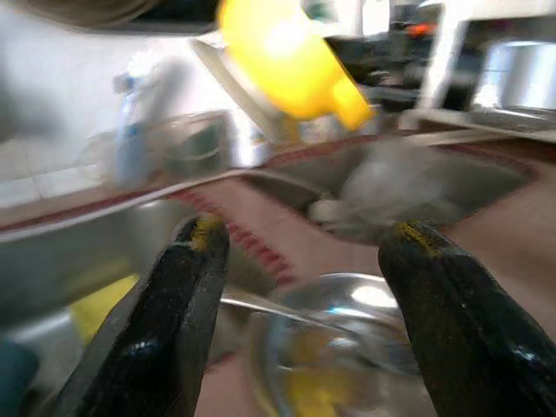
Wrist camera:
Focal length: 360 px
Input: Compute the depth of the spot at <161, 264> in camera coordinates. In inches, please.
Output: 3
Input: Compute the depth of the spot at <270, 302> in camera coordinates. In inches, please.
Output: 10
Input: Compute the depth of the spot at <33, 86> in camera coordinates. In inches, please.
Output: 18
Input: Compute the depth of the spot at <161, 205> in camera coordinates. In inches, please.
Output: 20
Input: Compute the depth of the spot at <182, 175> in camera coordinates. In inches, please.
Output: 20
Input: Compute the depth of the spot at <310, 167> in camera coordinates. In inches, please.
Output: 27
